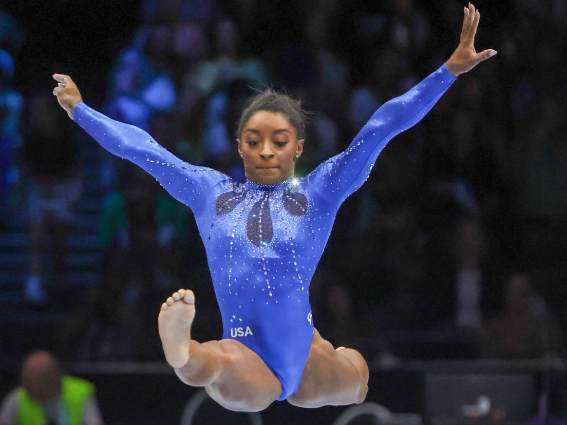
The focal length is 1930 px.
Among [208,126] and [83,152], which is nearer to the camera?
[208,126]

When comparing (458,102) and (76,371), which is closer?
(76,371)

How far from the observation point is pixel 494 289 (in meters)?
13.6

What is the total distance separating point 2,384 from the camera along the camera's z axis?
40.0 feet

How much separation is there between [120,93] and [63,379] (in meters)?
3.34

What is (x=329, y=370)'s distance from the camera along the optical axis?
24.3 feet

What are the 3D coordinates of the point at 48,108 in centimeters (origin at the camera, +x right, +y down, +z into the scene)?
(-177, -78, 1452)

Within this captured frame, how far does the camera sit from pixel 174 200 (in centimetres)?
1378

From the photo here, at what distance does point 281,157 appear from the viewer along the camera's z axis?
7562 millimetres

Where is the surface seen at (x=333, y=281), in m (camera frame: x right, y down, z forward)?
(0.34, 0.47, 13.09)

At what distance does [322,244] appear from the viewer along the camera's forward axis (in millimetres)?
7699

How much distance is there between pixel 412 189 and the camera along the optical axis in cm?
1369

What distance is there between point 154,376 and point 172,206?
2.23 m

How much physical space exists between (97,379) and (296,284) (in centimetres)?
484

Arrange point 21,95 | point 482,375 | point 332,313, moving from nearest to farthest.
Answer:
point 482,375
point 332,313
point 21,95

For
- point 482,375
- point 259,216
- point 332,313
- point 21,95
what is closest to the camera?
point 259,216

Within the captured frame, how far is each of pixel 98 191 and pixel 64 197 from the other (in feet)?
4.96

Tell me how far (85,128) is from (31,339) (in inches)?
223

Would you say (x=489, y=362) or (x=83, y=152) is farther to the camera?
(x=83, y=152)

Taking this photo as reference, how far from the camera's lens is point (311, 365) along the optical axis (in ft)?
24.4

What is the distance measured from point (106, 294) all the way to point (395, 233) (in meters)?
2.03

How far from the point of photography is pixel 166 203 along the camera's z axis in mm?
13867

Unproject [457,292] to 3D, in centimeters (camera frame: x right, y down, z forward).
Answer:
(121, 56, 1347)
